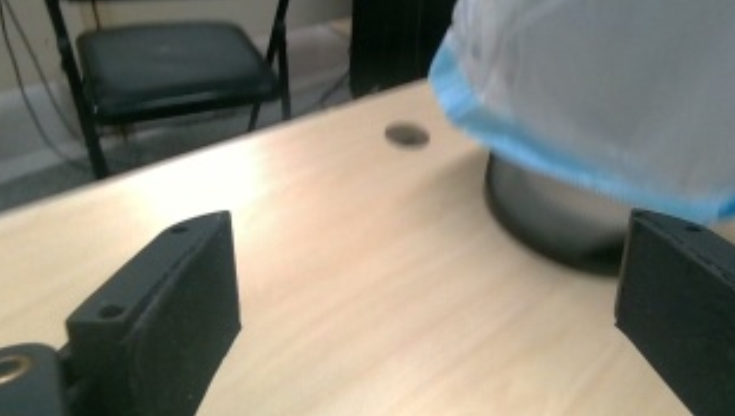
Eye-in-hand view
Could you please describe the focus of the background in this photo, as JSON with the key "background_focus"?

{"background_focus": "blurry"}

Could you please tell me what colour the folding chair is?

The folding chair is black.

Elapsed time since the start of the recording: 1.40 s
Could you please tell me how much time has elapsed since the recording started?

1.40 s

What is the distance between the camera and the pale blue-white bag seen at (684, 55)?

27.8 cm

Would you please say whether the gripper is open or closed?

The gripper is open.

